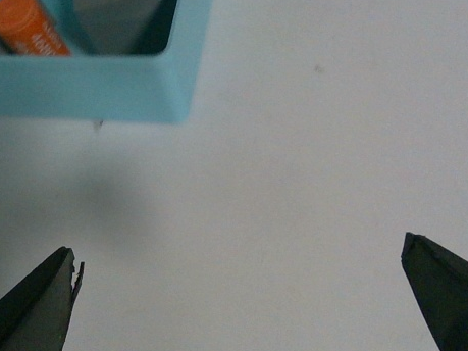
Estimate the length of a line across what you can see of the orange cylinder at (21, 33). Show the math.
True size ~ 4.6 cm
Edge pixels: (5, 44), (48, 18)
Size in pixels = sqrt((48 - 5)**2 + (44 - 18)**2) = 50 px
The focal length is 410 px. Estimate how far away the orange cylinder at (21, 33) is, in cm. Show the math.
Distance from the camera = focal length * true size / size in pixels = 410 * 4.6 / 50 = 37.7 cm
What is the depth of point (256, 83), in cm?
38.8
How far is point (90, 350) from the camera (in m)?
0.30
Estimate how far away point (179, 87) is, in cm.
33.8
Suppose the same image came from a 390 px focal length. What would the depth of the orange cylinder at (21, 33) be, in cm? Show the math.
Distance from the camera = focal length * true size / size in pixels = 390 * 4.6 / 50 = 35.9 cm
